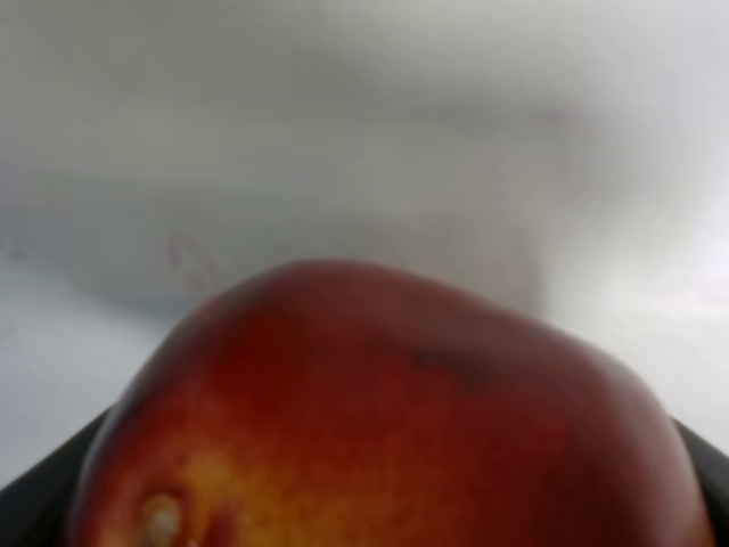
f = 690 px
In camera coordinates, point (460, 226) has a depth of 0.130 m.
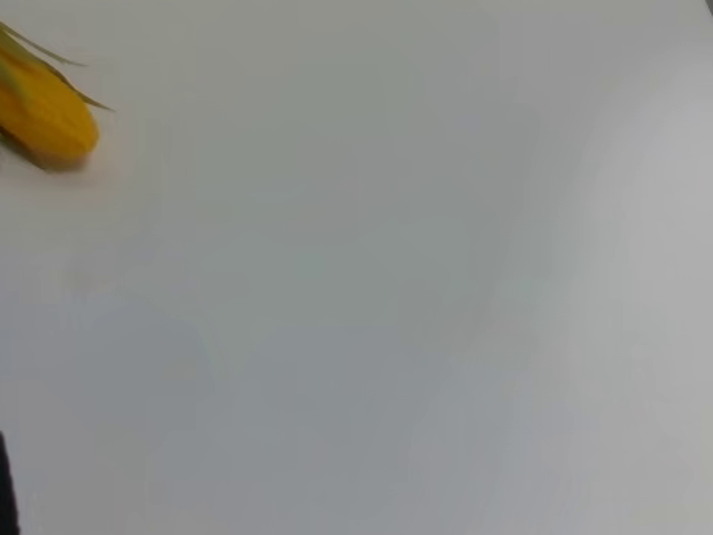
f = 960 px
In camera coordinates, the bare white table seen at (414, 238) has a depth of 0.510 m.
